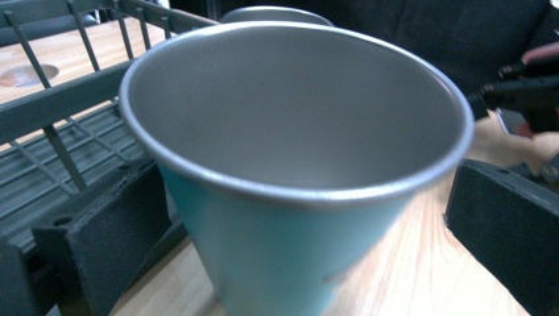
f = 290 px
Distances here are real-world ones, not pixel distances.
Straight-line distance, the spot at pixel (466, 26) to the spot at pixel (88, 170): 1.098 meters.
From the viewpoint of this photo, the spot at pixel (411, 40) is 1.006 meters away.
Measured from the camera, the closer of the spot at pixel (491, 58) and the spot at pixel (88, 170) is the spot at pixel (88, 170).
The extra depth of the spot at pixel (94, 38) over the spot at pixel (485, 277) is 0.200 meters.
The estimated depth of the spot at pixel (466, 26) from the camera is 0.893 meters.
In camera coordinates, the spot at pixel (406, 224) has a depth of 0.181 meters.
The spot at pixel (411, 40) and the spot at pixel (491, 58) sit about 0.250 meters from each other.
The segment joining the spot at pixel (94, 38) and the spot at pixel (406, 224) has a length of 0.409 meters.
